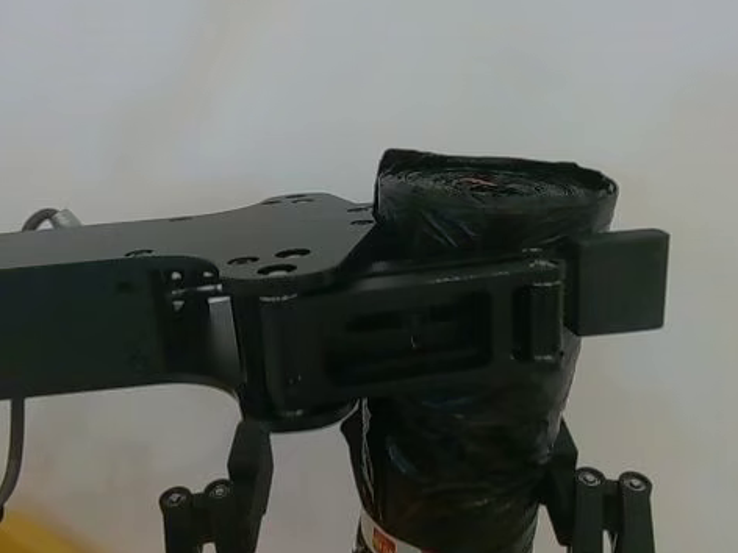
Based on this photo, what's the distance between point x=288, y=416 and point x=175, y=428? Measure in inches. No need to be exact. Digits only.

11

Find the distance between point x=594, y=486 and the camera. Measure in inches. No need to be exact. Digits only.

6

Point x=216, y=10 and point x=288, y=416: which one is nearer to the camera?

point x=288, y=416

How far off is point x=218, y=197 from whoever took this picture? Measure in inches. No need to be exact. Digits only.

12

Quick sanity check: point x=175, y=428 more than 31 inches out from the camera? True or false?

False

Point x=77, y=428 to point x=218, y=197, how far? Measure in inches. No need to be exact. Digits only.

7

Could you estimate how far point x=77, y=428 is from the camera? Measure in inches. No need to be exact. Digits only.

15

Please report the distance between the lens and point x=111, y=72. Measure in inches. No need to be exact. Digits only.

13

